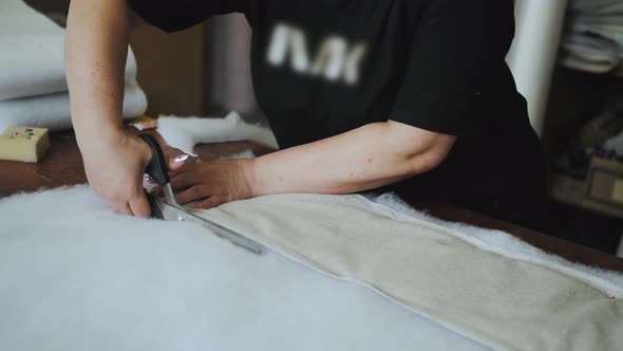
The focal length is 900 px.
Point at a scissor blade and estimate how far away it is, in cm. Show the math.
Pixel: (210, 225)
Edges: (161, 206), (261, 248)
Size in the image = sqrt((261 - 161)^2 + (248 - 206)^2) = 108 px
Actual size: about 13.0 cm
Depth = focal length * actual size / size in the image = 900 * 13.0 / 108 = 108.3 cm
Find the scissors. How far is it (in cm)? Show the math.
Pixel: (180, 210)
Edges: (138, 136), (260, 254)
Size in the image = sqrt((260 - 138)^2 + (254 - 136)^2) = 170 px
Actual size: about 21.0 cm
Depth = focal length * actual size / size in the image = 900 * 21.0 / 170 = 111.2 cm
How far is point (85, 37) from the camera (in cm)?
118.0
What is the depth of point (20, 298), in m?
0.946
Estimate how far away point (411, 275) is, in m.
0.998
